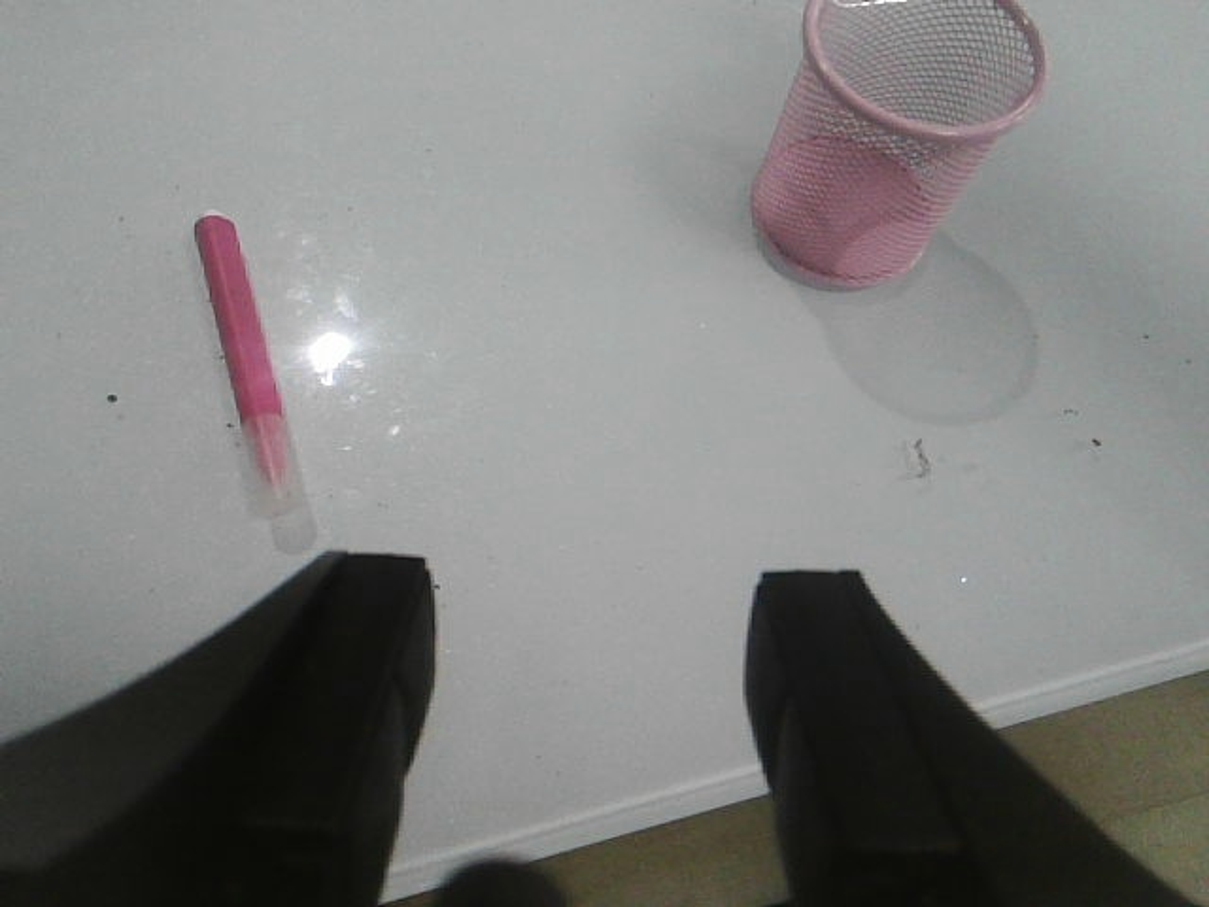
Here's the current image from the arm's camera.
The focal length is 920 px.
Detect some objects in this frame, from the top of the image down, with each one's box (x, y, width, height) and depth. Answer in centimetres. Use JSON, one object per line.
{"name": "pink mesh pen holder", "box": [752, 0, 295, 289], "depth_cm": 38.0}
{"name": "pink marker", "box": [195, 212, 100, 300], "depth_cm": 36.6}

